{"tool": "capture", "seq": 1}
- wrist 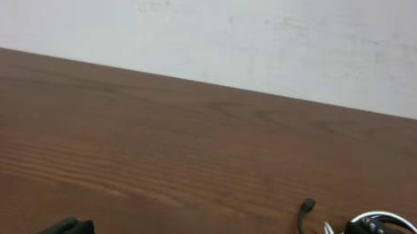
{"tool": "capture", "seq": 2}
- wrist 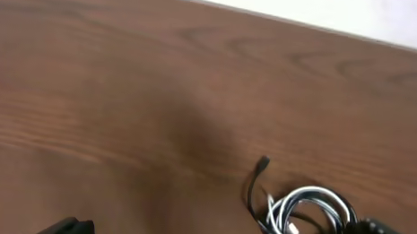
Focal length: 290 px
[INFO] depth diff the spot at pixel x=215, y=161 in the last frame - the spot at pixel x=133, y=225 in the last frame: 2.3 in
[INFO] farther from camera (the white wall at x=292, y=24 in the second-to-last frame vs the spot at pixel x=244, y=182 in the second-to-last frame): the white wall at x=292, y=24 in the second-to-last frame
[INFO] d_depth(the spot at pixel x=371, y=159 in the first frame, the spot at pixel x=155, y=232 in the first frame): 6.5 in
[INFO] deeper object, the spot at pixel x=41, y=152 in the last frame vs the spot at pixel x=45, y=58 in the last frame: the spot at pixel x=45, y=58 in the last frame
